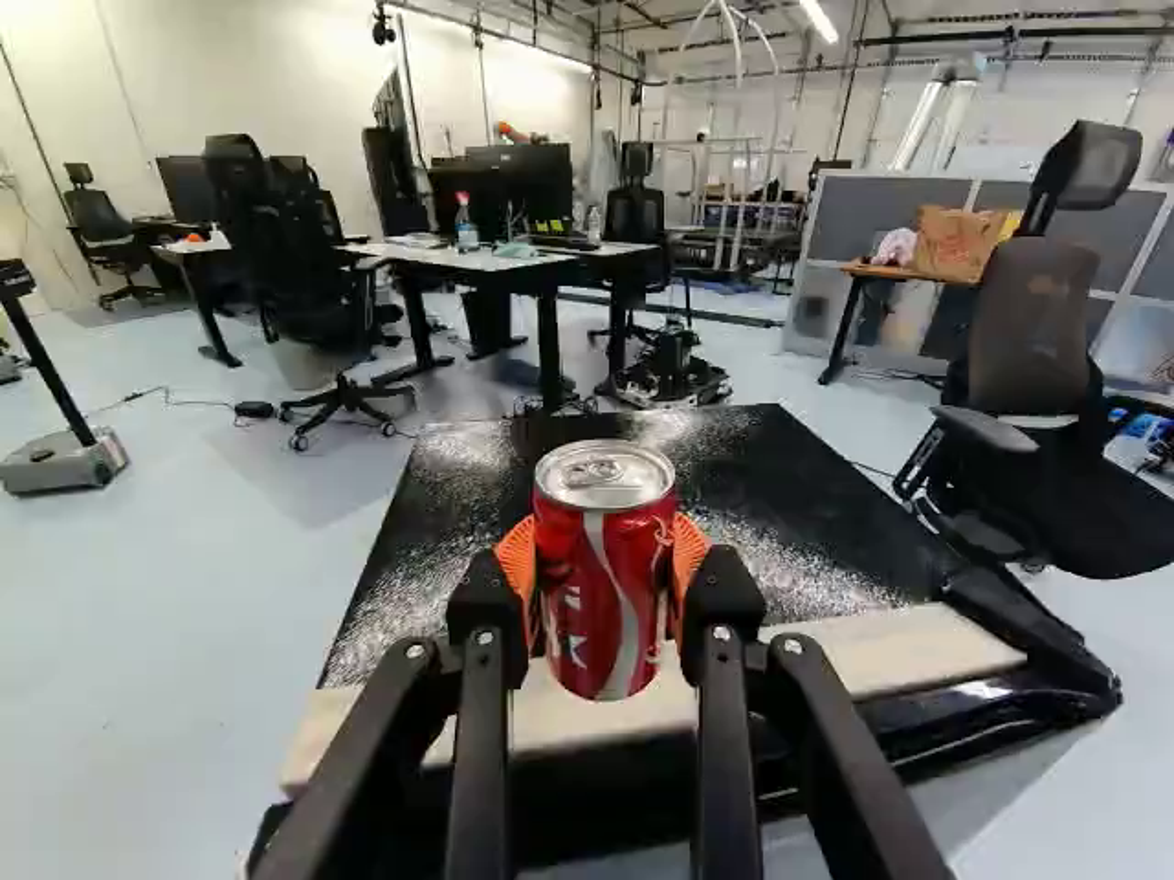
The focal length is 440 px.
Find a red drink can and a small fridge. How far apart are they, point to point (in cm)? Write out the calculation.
Red drink can: pixel (606, 572), depth: about 15.7 cm
Small fridge: pixel (771, 486), depth: about 42.8 cm
Offset in the image plane: about 16.3 cm
Depth offset = 42.8 - 15.7 = 27.1 cm
Distance = sqrt(offset in the image plane^2 + depth offset^2) = sqrt(16.3^2 + 27.1^2) = 31.6 cm
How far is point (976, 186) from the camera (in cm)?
243.7
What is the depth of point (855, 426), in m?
2.365
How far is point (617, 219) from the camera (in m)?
2.495
